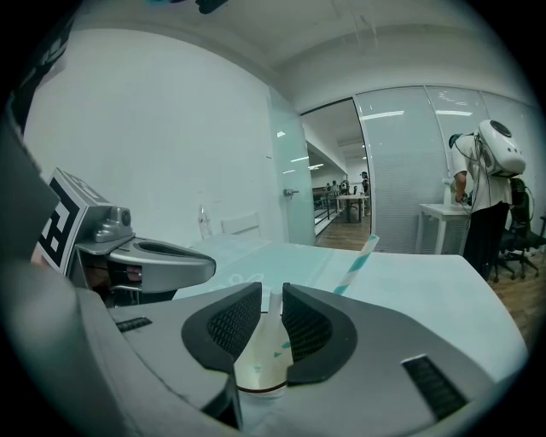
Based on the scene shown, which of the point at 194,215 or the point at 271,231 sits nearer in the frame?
the point at 194,215

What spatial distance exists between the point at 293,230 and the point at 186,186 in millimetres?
1099

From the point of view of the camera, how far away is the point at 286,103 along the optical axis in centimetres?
137.9

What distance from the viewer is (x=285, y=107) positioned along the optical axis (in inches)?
53.33

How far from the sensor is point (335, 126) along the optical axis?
2.020 m

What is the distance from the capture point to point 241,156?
971 mm

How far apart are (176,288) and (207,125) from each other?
1027 millimetres

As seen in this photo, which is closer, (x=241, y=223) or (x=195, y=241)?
(x=195, y=241)

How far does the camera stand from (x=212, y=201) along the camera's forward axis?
2.627 feet

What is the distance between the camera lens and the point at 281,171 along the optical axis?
50.28 inches

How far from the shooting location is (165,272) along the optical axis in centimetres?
9.2

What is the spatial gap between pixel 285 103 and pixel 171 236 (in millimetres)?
1927

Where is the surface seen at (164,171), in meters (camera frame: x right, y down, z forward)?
(-0.607, -0.257, 0.566)

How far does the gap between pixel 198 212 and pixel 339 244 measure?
84.15 inches

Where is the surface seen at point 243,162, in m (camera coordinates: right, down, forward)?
(-0.245, -0.457, 0.994)

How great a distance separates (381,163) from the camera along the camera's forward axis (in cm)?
123.2
